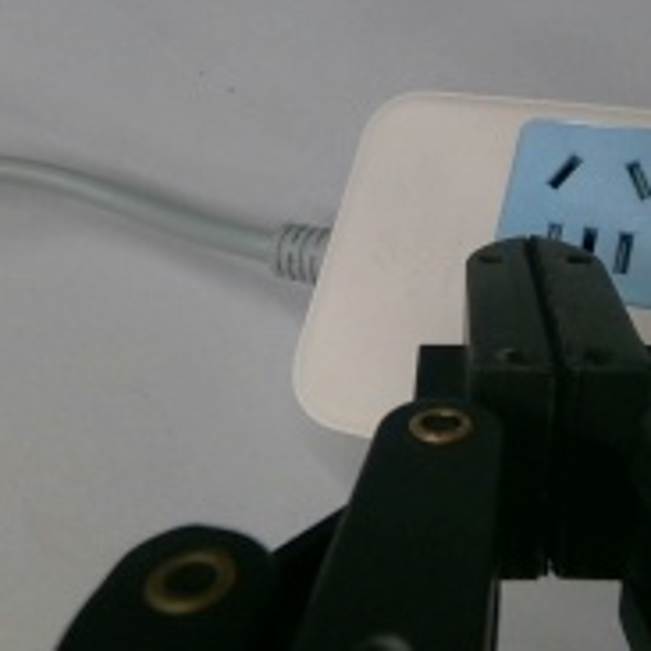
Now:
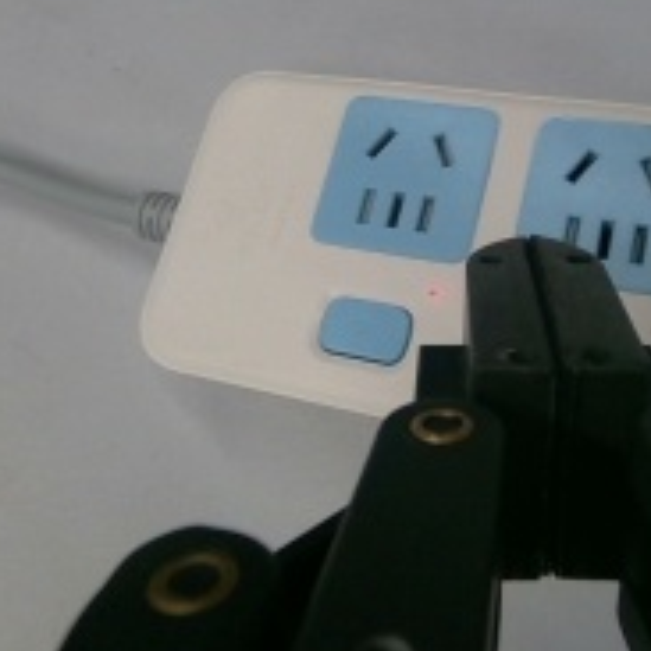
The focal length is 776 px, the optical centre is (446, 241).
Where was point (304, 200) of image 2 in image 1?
[477, 236]
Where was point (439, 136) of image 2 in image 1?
[632, 164]
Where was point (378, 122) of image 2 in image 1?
[559, 148]
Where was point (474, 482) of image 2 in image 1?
on the gripper
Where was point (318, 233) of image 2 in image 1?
hidden
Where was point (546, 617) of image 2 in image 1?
out of view
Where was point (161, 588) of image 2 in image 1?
on the gripper
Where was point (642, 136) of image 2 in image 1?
out of view
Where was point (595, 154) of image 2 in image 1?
out of view
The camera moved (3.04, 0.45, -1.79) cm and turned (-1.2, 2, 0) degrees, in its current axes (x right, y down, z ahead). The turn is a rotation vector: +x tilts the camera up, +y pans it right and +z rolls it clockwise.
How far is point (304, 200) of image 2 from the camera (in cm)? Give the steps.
In image 1: (477, 236)
Lens distortion: small
With the camera's turn undone = (477, 236) rotated by (1.2, -2, 0) degrees = (450, 220)
Disparity in x = 450 - 304 = 146 px
Pixels from centre = 450 - 446 = 4 px
Depth = (focal length * move right - pixels from centre * move ahead) / disparity = (776 * 3.04 - 4 * (-1.79)) / 146 = (2359.04 - (-7.16)) / 146 = 2366.2 / 146 = 16.2 cm
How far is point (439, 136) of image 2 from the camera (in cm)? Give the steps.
In image 1: (632, 164)
Lens distortion: small
With the camera's turn undone = (632, 164) rotated by (1.2, -2, 0) degrees = (604, 148)
Disparity in x = 604 - 439 = 165 px
Pixels from centre = 604 - 446 = 158 px
Depth = (focal length * move right - pixels from centre * move ahead) / disparity = (776 * 3.04 - 158 * (-1.79)) / 165 = (2359.04 - (-282.82)) / 165 = 2641.86 / 165 = 16.0 cm
